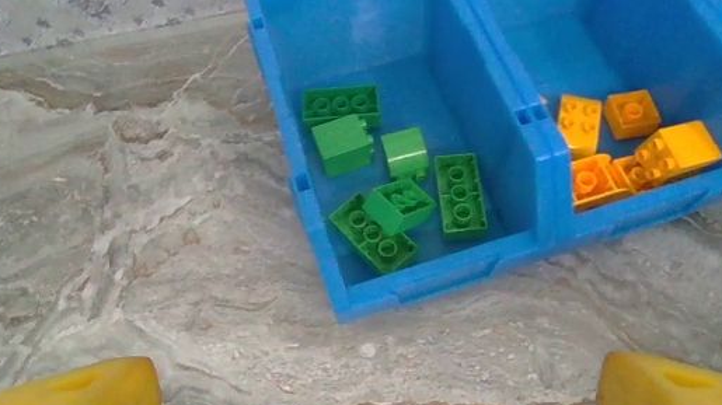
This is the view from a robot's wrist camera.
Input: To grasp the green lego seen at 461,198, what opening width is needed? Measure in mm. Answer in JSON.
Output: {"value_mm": 35}
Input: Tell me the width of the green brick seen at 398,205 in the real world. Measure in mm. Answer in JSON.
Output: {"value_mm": 40}
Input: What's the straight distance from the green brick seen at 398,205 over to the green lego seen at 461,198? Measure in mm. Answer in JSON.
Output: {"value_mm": 57}
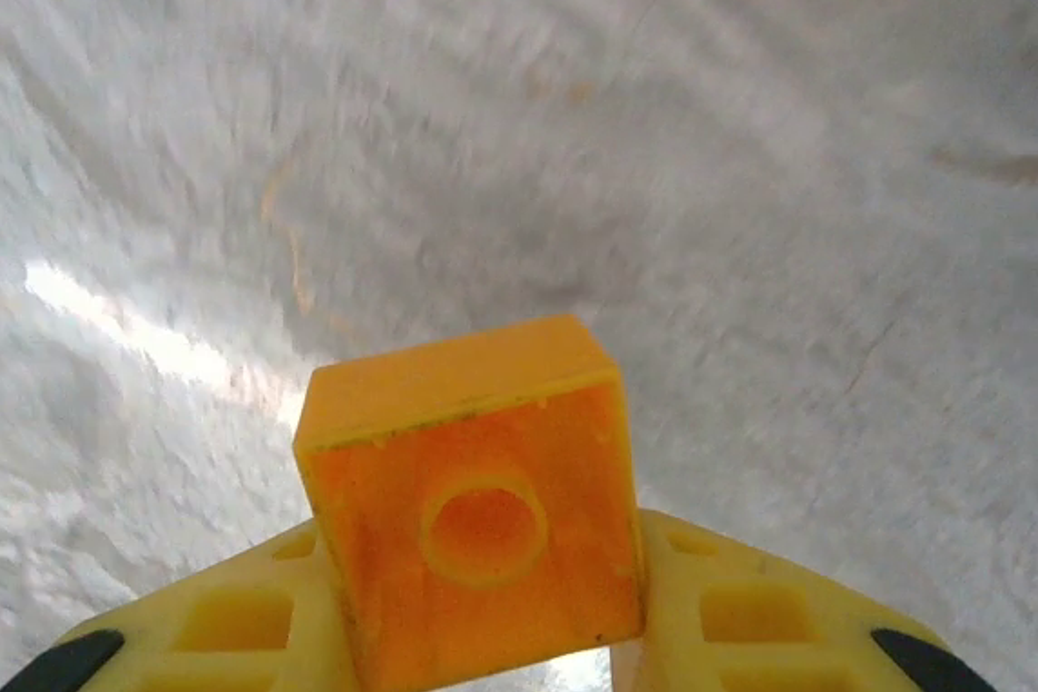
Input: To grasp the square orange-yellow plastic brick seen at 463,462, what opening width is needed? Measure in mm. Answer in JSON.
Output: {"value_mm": 32}
